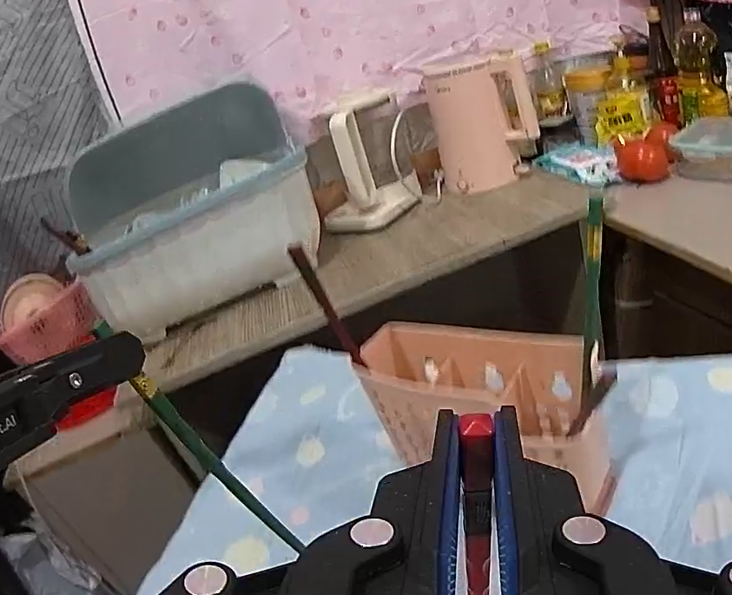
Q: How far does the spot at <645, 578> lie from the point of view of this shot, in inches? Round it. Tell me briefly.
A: The spot at <645, 578> has a depth from the camera of 2 in.
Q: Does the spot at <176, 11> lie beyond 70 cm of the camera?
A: Yes.
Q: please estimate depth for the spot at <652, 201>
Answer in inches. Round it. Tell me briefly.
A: The spot at <652, 201> sits 30 in from the camera.
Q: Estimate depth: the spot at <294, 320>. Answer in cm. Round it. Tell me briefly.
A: From where the picture was taken, the spot at <294, 320> is about 73 cm away.
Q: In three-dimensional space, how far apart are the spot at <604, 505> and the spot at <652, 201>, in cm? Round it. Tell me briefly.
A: The distance from the spot at <604, 505> to the spot at <652, 201> is 56 cm.
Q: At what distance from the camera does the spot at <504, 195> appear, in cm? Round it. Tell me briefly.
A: The depth of the spot at <504, 195> is 89 cm.
